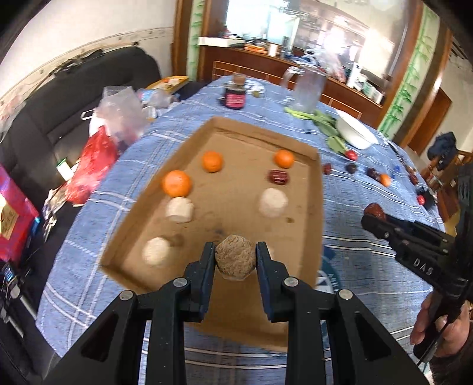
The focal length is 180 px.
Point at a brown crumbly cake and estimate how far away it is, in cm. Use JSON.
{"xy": [235, 257], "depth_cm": 10.7}
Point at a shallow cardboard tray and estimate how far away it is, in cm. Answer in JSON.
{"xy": [313, 213], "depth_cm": 23.5}
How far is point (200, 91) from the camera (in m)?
0.456
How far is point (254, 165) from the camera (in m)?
0.293
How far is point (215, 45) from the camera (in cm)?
81.7
